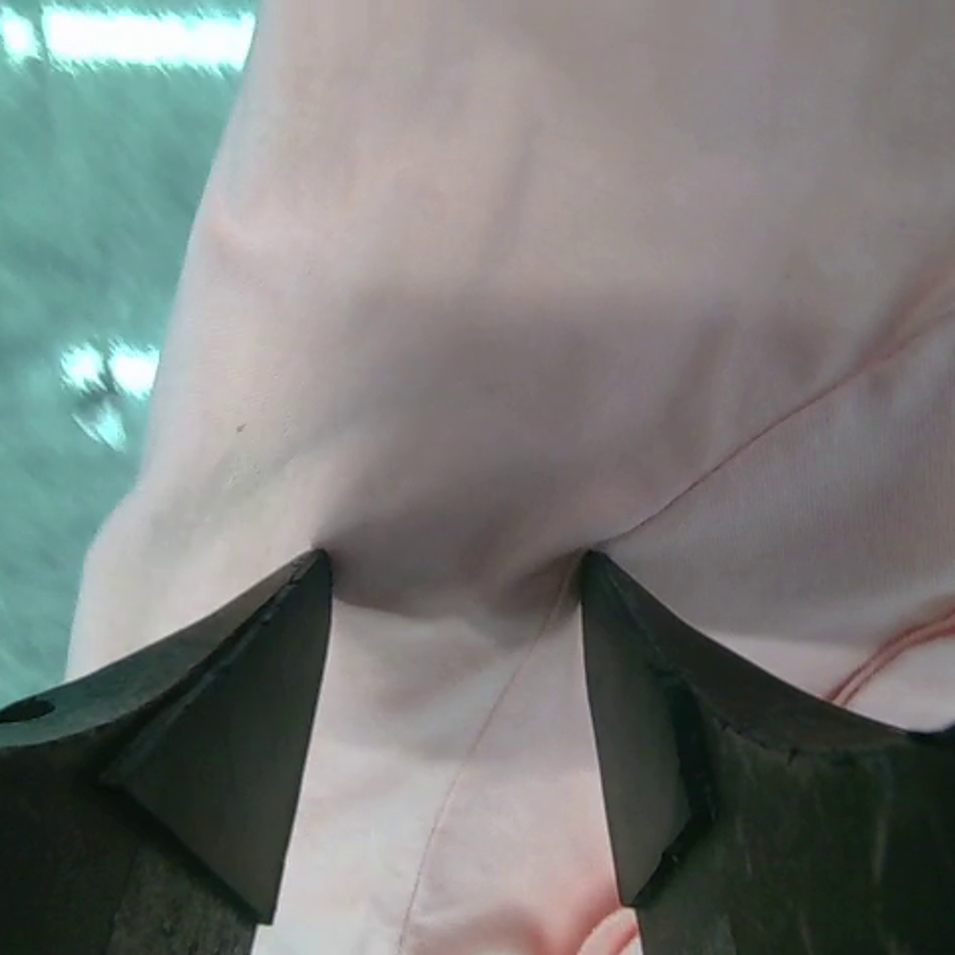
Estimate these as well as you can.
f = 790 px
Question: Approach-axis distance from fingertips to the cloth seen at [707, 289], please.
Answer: About 0.8 inches

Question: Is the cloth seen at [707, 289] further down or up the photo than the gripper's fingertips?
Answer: Up

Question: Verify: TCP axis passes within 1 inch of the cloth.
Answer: No

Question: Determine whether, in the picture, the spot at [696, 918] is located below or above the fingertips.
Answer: Below

